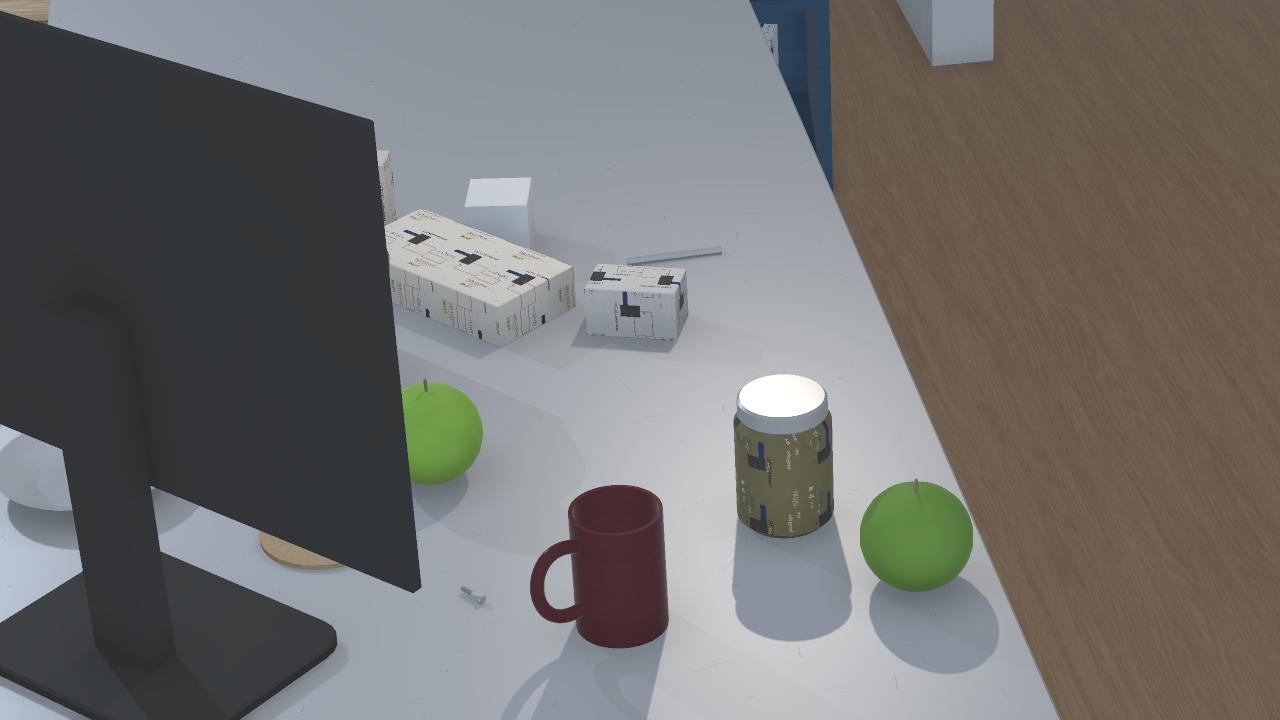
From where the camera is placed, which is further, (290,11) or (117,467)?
(290,11)

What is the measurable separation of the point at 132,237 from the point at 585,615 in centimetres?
41.9

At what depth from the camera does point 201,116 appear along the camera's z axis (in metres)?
1.788

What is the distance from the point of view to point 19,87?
1890 mm

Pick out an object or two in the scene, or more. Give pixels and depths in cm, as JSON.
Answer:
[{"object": "box", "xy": [474, 278], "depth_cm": 246.3}]

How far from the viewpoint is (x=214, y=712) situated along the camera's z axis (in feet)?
6.529

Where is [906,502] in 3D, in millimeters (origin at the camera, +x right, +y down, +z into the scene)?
(186, 100, 2061)

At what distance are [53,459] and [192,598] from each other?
0.834 feet

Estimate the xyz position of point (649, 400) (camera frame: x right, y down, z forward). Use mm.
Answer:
(8, 32, 2349)

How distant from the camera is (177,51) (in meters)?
3.023

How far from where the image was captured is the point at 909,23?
472.8cm

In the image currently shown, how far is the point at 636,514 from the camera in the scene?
206.6cm

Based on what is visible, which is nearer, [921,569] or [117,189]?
[117,189]

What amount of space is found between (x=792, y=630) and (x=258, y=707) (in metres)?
0.373

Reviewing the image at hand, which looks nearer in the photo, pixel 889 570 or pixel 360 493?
pixel 360 493

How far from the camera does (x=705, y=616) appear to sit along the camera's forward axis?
6.820ft

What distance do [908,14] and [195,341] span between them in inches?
117.29

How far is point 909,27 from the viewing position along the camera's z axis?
15.513 ft
